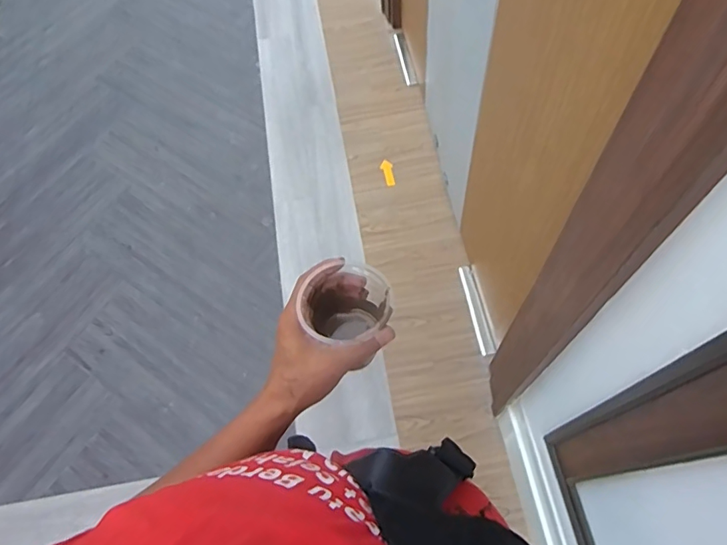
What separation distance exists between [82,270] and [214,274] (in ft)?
1.464

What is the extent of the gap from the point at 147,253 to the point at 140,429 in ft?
1.942

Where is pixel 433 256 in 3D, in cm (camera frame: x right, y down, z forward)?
(23.9, -5.3, 168.3)

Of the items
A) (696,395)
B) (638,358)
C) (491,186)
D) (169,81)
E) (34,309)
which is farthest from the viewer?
(169,81)

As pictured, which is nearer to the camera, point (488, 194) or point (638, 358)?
point (638, 358)

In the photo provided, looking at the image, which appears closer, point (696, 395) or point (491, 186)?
point (696, 395)

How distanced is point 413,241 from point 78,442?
1.196m

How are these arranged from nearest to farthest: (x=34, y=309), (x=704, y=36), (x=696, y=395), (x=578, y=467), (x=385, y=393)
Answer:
1. (x=704, y=36)
2. (x=696, y=395)
3. (x=578, y=467)
4. (x=385, y=393)
5. (x=34, y=309)

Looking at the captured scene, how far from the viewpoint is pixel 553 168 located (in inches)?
34.20

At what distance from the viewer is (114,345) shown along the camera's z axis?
1.602 m

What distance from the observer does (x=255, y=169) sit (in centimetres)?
188.4

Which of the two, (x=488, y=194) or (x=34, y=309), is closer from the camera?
(x=488, y=194)

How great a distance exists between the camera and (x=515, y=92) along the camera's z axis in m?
0.957

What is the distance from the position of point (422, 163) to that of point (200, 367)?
1.055 m

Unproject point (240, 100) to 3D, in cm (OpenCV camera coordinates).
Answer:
(-49.6, -69.9, 202.5)

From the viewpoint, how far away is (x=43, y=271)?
1.715m

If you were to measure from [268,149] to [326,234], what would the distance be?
0.437m

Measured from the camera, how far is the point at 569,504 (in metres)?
0.963

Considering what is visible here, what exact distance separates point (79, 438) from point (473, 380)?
46.19 inches

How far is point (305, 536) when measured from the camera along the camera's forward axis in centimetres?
27.7

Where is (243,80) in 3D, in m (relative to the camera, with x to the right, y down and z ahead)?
(-0.489, -0.787, 2.050)

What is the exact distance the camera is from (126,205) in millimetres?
1809

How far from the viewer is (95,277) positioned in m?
1.707
